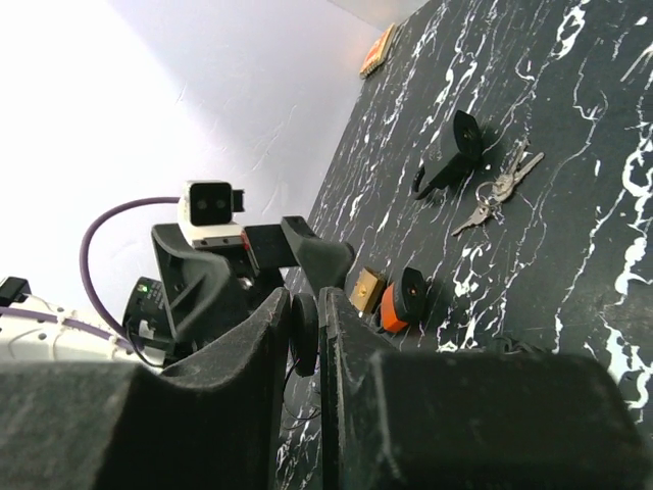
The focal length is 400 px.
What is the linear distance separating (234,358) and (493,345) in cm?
21.0

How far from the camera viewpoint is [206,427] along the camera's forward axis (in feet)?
0.16

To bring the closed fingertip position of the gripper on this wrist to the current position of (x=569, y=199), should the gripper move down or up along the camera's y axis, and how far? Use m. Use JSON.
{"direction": "up", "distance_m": 0.046}

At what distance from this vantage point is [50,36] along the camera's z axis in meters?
0.70

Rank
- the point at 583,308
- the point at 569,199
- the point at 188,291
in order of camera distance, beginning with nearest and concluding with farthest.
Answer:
the point at 583,308, the point at 569,199, the point at 188,291

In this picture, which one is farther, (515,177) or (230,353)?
(515,177)

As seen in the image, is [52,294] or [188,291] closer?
[188,291]

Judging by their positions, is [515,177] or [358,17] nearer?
[515,177]

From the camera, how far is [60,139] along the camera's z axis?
733 millimetres

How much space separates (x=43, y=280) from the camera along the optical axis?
0.77 m

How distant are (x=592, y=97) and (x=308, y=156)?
64.2 cm

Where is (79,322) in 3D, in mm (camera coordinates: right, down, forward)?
(-260, 77, 416)

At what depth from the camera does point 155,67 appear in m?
0.76

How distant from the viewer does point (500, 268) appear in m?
0.27

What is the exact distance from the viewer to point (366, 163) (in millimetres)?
619

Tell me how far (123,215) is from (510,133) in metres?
0.72

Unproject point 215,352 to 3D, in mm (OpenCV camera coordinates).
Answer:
(-23, 21, 83)

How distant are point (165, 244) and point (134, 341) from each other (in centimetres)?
15.6

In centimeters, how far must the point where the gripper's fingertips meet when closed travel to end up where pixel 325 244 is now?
17.5

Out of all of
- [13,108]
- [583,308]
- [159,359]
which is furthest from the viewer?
[13,108]

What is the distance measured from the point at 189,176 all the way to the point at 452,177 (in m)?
0.60

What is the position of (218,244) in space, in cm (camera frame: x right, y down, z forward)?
(-9.6, -0.4, 35.5)

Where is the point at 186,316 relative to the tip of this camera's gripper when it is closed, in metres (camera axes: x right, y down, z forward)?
(-0.092, 0.032, 0.136)

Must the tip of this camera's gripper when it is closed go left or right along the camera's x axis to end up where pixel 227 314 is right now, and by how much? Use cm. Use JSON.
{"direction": "left", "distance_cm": 6.0}

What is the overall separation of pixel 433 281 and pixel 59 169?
0.73m

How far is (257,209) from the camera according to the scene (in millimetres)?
847

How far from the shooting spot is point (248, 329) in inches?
3.85
